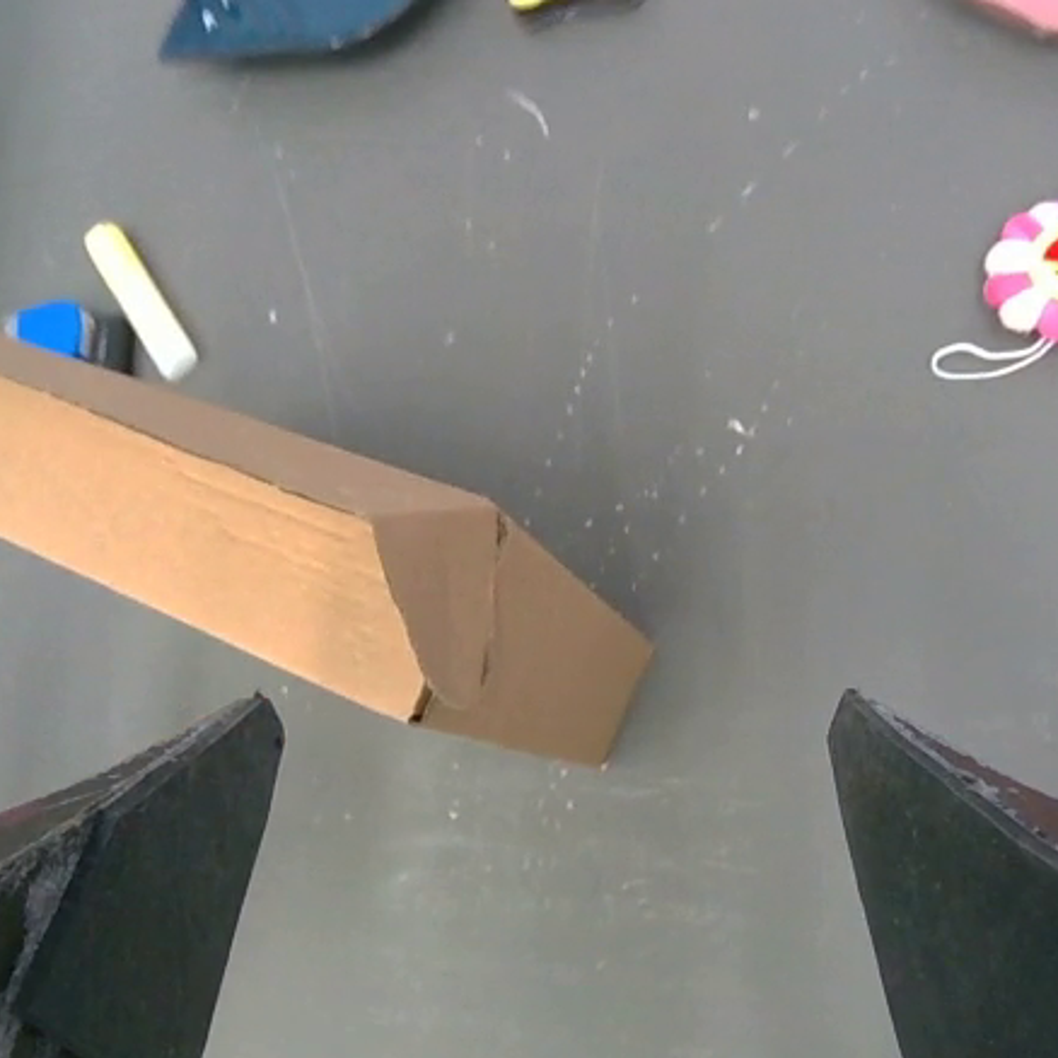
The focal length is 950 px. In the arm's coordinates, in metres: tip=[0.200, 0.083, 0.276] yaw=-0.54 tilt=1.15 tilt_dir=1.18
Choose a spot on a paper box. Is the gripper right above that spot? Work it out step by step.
Paper box: at (457, 609)
Spot straight below the gripper: (754, 787)
Gap right in the picture ≈ -0.050 m
Gap up in the picture ≈ 0.037 m
Picture right, in the arm's axes = (cos(yaw), sin(yaw)) = (cos(-0.54), sin(-0.54)) = (0.858, -0.514)
Picture up, in the arm's axes = (-sin(yaw), cos(yaw)) = (0.514, 0.858)
Move = gap right × picture right + gap up × picture up = -0.050 × (0.858, -0.514) + 0.037 × (0.514, 0.858) = (-0.024, 0.057) m
Goal = tip + move = (0.200, 0.083) + (-0.024, 0.057) = (0.176, 0.140) m
Length of the move = √((-0.024)² + 0.057²) = 0.062 m
Lined up (within 0.02 m)? 0.062 ≥ 0.02, so no
